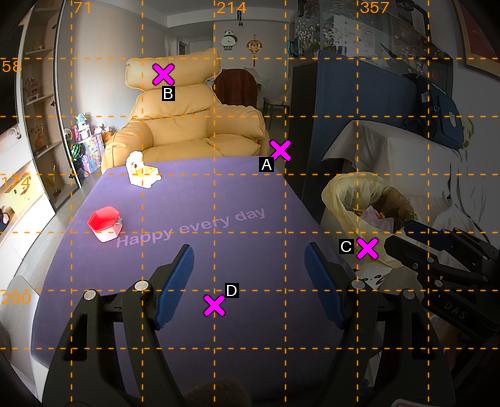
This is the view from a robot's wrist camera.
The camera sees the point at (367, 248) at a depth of 27.9 cm.
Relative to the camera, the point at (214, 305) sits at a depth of 21.8 cm.
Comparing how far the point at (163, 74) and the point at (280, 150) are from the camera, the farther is the point at (280, 150).
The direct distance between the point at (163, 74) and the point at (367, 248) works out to 131.2 cm.
